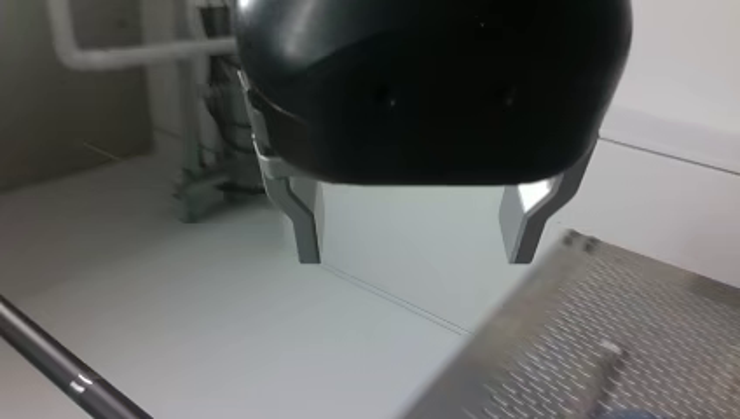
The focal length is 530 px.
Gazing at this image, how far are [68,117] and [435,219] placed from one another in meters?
1.67

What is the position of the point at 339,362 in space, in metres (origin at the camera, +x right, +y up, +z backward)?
(-0.100, -0.373, -1.454)

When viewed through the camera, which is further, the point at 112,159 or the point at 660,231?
the point at 112,159

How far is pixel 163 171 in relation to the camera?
241.9 cm

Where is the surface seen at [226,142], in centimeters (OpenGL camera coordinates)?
(-58.1, 32.5, -205.6)

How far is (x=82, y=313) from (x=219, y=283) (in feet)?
1.27

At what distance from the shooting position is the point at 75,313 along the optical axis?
1.53 metres

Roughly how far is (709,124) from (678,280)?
730 millimetres

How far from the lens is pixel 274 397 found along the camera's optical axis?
51.94 inches

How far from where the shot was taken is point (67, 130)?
222.9 centimetres

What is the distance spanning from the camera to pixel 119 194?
85.92 inches

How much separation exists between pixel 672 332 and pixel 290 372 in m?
1.01

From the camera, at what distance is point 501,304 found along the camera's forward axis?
62.5cm

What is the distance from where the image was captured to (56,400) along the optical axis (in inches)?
49.88

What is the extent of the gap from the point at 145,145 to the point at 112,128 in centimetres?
19.1

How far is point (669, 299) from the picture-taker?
2.200 feet

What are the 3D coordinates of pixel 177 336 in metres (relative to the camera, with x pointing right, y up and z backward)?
(-0.554, -0.306, -1.481)

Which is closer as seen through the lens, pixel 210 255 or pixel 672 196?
pixel 672 196

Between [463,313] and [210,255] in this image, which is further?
[210,255]

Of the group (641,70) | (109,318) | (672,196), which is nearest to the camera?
(672,196)

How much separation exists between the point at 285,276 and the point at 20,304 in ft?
2.52

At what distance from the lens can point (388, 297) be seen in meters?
1.71

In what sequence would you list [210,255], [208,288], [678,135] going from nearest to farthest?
1. [678,135]
2. [208,288]
3. [210,255]
